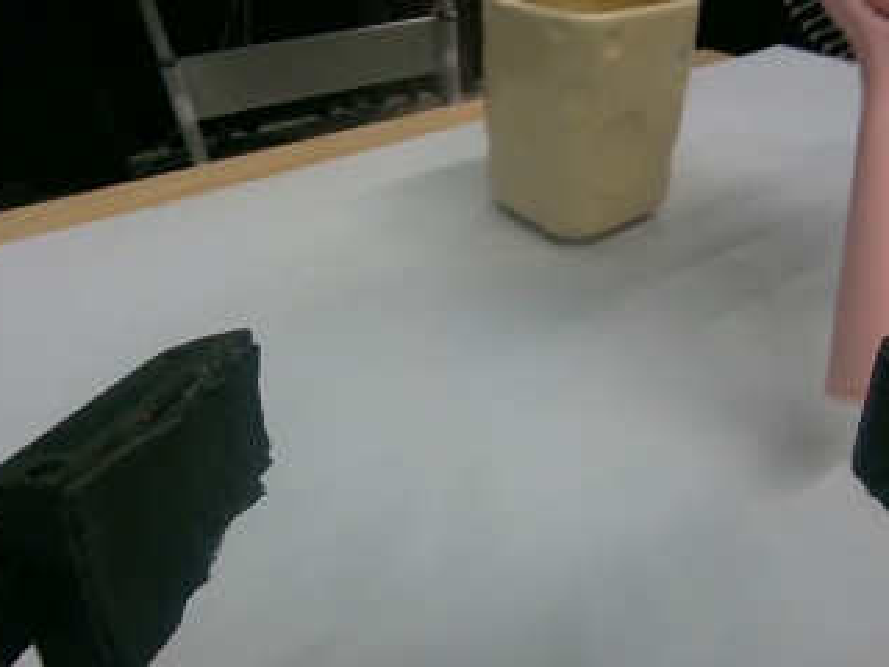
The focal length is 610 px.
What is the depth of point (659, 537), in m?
0.19
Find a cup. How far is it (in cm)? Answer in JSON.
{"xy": [587, 56], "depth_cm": 25.6}
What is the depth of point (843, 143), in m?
0.42
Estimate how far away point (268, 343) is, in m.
0.26
